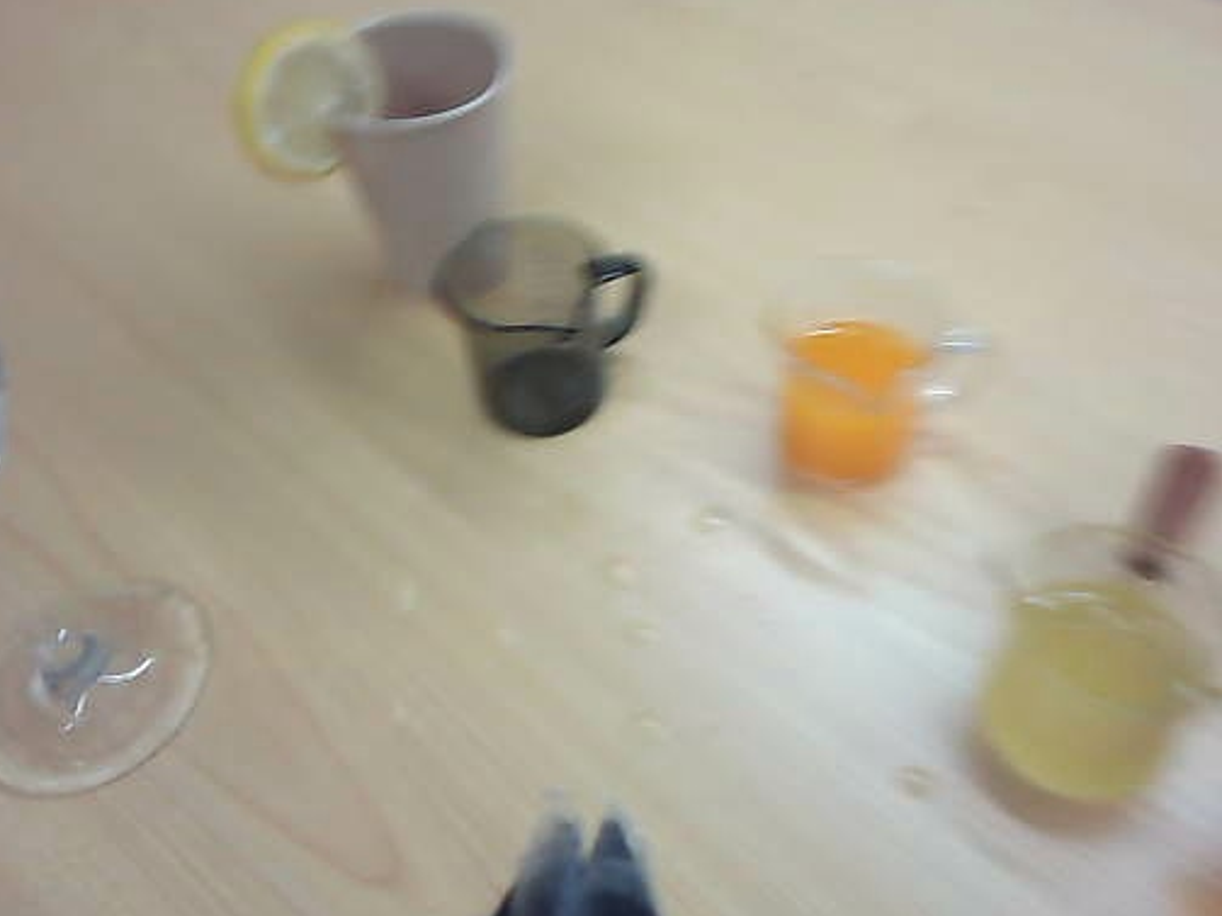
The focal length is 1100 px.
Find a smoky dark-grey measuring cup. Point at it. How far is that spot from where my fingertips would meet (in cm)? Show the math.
Where the fingertips would meet: at (590, 842), depth ≈ 9.6 cm
Smoky dark-grey measuring cup: at (542, 329), depth ≈ 36.9 cm
Ahead = object depth - fingertip depth = 36.9 - 9.6 = 27.3 cm
Right of the fingertips ≈ -4.2 cm
Down from the fingertips ≈ -6.5 cm
Total distance = √(ahead² + right² + down²) = √(27.3² + (-4.2)² + (-6.5)²) = 28.4 cm
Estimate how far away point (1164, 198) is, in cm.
48.3
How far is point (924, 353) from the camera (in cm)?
37.7
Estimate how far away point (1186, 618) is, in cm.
31.5
